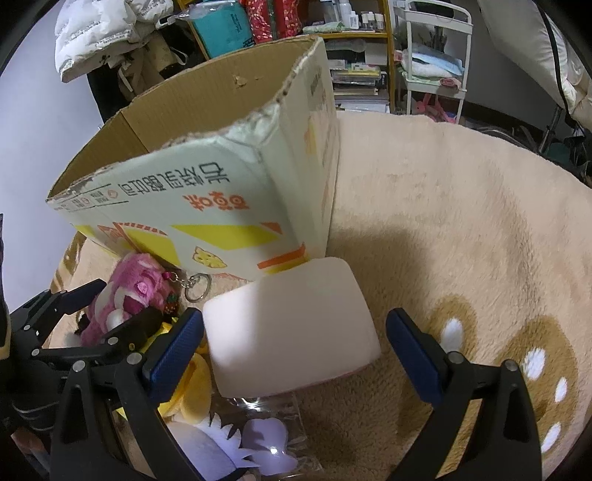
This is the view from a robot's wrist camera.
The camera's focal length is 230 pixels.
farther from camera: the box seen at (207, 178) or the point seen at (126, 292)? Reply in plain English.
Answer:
The point seen at (126, 292) is the farther one.
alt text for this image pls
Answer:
Open robot gripper around a pale pink block beside a cardboard box and small toys on a beige blanket.
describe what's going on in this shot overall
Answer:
A gripper with dark blue pads is open around a pale pink block on a beige fuzzy blanket. Behind the block is an open white cardboard box with Korean text, and small colorful toys, including pink, yellow and lavender ones, sit at the lower left. Shelves and a white cart with assorted items are in the background.
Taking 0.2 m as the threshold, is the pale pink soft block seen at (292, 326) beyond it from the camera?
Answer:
no
